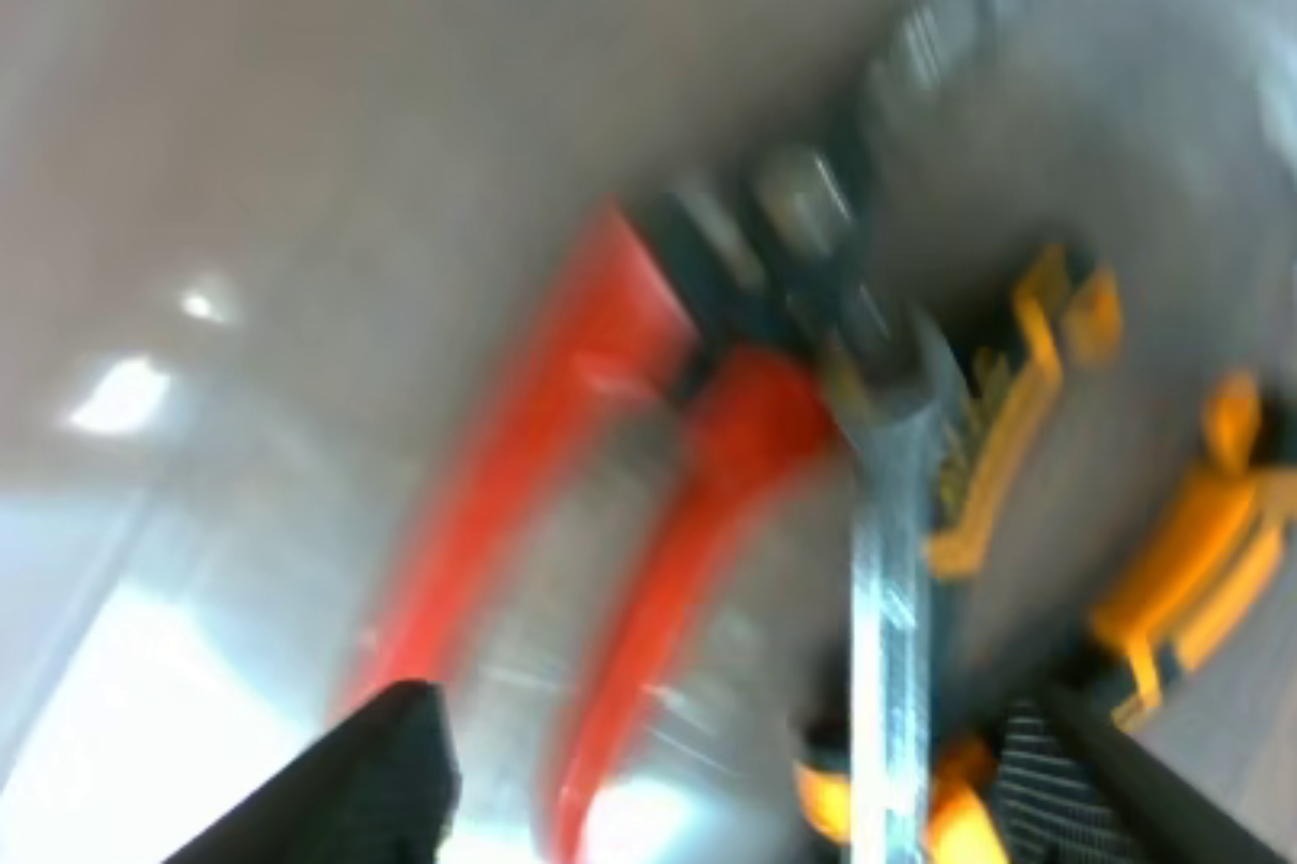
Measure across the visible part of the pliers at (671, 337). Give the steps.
Actual size ≈ 5.2 cm
Endpoints: (566, 276), (837, 435)
Size in pixels = sqrt((837 - 566)^2 + (435 - 276)^2) = 314 px
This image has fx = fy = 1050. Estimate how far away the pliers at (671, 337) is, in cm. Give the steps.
Depth = focal length * actual size / size in pixels = 1050 * 5.2 / 314 = 17.4 cm
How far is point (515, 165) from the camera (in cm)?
17.1
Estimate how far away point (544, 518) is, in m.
0.176
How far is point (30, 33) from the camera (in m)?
0.160
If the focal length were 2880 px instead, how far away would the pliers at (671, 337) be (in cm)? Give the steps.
Depth = focal length * actual size / size in pixels = 2880 * 5.2 / 314 = 47.7 cm
